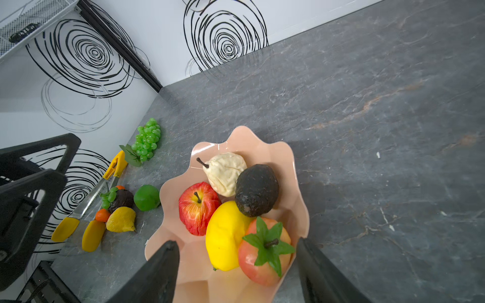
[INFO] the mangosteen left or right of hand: Left.
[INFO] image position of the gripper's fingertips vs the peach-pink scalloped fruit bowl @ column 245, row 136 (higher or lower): Lower.
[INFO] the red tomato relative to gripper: Right by 27 mm, down by 61 mm, forward by 38 mm.
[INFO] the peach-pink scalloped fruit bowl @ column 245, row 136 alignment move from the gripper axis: Right by 18 mm, down by 25 mm.
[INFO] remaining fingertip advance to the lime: 227 mm.
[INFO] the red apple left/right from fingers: Left by 53 mm.
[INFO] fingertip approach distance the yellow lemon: 83 mm.
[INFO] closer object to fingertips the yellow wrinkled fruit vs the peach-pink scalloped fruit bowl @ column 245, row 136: The peach-pink scalloped fruit bowl.
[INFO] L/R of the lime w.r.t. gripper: Left.
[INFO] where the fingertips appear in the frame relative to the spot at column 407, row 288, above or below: Above.
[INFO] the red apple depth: 241 mm.
